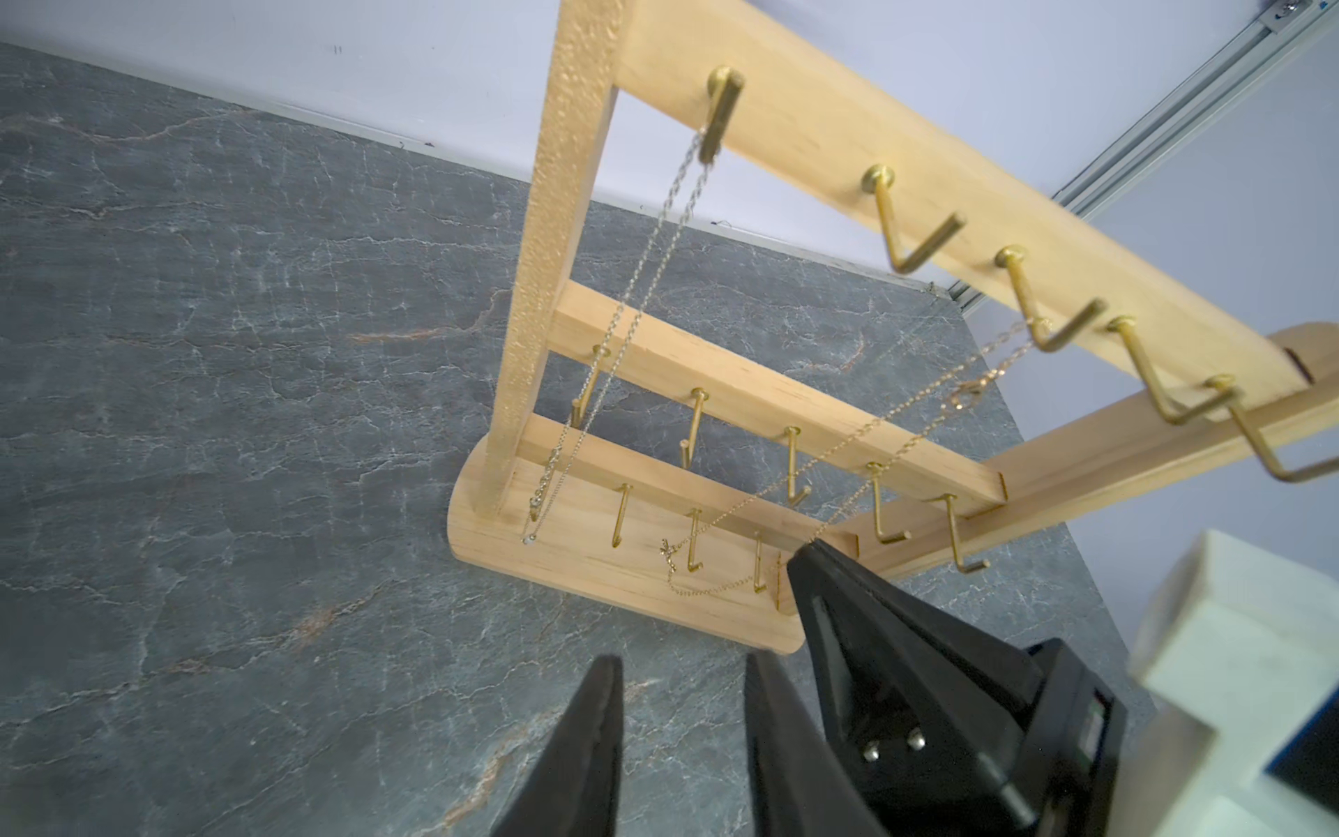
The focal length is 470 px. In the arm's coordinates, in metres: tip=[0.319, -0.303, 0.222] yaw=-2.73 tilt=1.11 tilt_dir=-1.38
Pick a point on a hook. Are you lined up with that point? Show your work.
Hook: at (876, 181)
Where the gripper would land if lowered vertically: (519, 726)
Offset right in the image ≈ 0.024 m
Offset up in the image ≈ 0.089 m
Image right, in the arm's axes = (cos(yaw), sin(yaw)) = (cos(-2.73), sin(-2.73)) = (-0.916, -0.400)
Image up, in the arm's axes = (-sin(yaw), cos(yaw)) = (0.400, -0.916)
Move = offset right * image right + offset up * image up = 0.024 * (-0.916, -0.400) + 0.089 * (0.400, -0.916) = (0.014, -0.091) m
New position = tip + move = (0.319, -0.303) + (0.014, -0.091) = (0.333, -0.394) m
Distance to move = sqrt(0.014^2 + (-0.091)^2) = 0.092 m
Lined up (within 0.02 m)? 0.092 >= 0.02, so no
